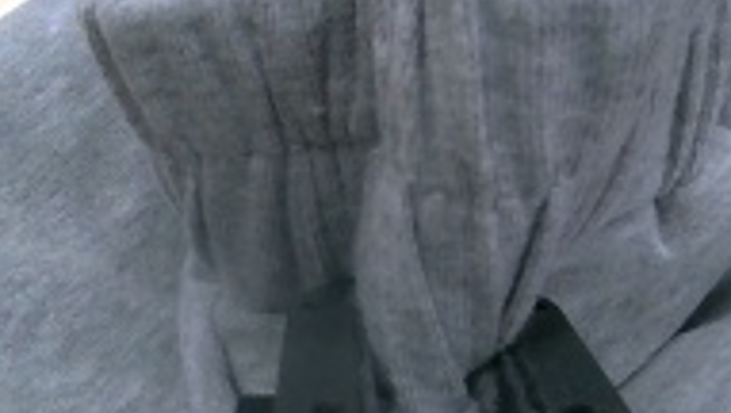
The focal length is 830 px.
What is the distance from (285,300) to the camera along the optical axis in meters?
0.108

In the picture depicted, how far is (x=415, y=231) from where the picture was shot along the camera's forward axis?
0.296ft

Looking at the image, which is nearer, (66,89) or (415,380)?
(415,380)

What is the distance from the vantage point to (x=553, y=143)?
8.8 cm

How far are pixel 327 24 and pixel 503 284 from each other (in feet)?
0.109

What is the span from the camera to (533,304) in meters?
0.093

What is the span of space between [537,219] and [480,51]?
0.020 m

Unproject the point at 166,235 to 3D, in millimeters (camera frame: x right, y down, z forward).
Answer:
(-29, 4, 122)

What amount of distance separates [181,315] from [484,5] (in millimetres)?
58

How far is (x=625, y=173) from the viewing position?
10.0 centimetres

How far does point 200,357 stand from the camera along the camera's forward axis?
0.105 m

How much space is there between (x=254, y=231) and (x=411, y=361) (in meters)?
0.026

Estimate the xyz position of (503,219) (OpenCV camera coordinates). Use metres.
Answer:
(0.015, 0.002, 0.090)

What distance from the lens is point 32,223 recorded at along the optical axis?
0.383ft

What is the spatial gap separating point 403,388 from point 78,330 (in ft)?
0.152

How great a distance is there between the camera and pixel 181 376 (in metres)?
0.108

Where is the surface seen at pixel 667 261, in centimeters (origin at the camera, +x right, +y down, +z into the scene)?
(3.9, 0.7, 10.8)

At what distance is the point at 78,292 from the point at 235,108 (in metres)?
0.039

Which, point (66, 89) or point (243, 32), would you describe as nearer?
point (243, 32)

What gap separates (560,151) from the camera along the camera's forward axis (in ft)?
0.292

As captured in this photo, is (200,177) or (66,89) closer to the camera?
(200,177)
